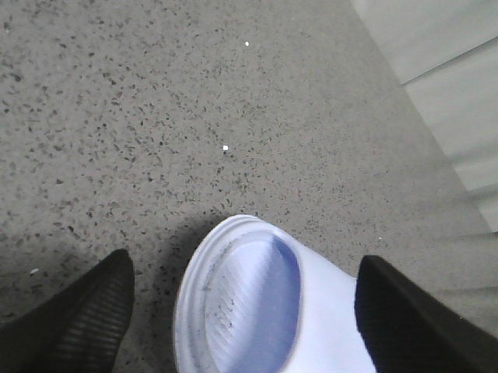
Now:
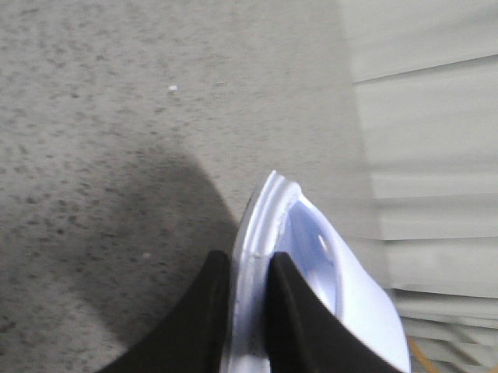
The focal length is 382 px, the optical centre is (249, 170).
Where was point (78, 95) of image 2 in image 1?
[152, 178]
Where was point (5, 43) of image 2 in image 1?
[91, 156]
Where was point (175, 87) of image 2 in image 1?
[226, 146]
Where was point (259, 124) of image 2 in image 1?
[314, 154]
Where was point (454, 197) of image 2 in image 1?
out of view
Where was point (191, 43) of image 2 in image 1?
[231, 106]
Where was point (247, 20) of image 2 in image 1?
[274, 68]
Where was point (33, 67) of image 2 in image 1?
[115, 167]
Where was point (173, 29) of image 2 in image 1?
[213, 100]
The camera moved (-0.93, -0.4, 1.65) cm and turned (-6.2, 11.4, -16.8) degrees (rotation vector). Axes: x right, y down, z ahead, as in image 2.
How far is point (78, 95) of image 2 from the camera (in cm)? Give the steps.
Match in image 1: (152, 178)
Lens distortion: small
Corrected for the turn = (152, 178) rotated by (6.2, -11.4, 16.8) degrees = (74, 94)
Shift in x = 74 − 78 = -4 px, too small to triangulate
Estimated depth ≈ 14.8 cm
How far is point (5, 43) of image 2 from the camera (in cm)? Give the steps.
Match in image 1: (91, 156)
Lens distortion: small
Corrected for the turn = (91, 156) rotated by (6.2, -11.4, 16.8) degrees = (9, 48)
Shift in y = 48 − 43 = 5 px, too small to triangulate
Estimated depth ≈ 12.4 cm
